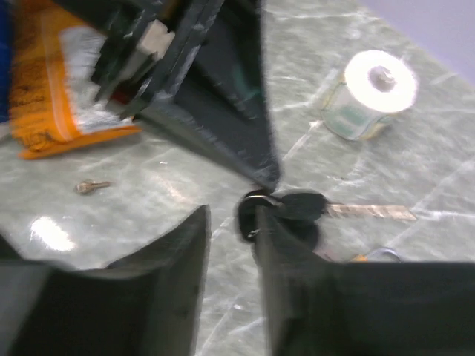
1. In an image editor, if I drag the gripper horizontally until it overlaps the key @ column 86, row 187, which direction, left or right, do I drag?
Left.
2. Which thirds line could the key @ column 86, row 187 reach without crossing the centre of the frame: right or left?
Left.
